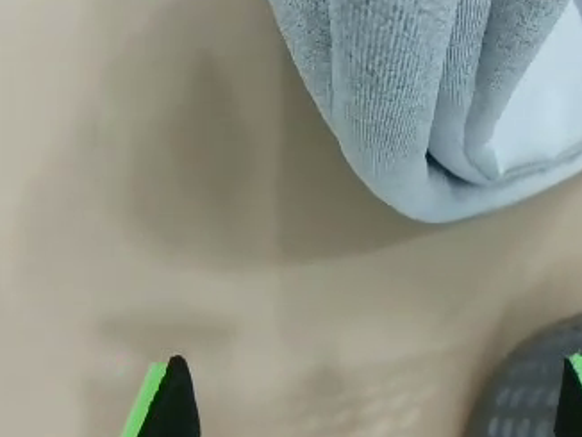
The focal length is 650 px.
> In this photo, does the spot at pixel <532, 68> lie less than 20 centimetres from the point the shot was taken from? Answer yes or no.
No
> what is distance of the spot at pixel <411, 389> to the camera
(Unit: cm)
Its depth is about 41.2 centimetres.
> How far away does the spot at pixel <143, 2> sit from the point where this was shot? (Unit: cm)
Around 42.1 centimetres.
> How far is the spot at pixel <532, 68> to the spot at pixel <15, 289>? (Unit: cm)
I'd say 40.8 centimetres.
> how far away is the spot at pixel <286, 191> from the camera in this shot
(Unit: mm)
It's roughly 419 millimetres from the lens.
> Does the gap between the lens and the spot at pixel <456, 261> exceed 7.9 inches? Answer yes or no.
Yes
